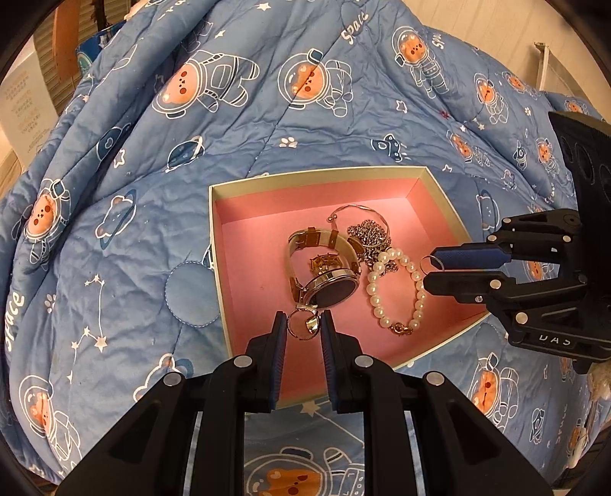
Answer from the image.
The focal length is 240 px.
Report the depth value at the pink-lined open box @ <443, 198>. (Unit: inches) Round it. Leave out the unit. 7
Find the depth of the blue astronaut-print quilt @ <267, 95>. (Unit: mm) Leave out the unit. 218
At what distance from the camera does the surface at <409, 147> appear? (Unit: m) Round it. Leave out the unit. 0.29
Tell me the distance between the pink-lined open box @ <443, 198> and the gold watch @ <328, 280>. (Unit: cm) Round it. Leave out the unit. 14
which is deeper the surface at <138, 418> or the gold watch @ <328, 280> gold watch @ <328, 280>
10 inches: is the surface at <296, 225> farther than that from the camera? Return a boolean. False
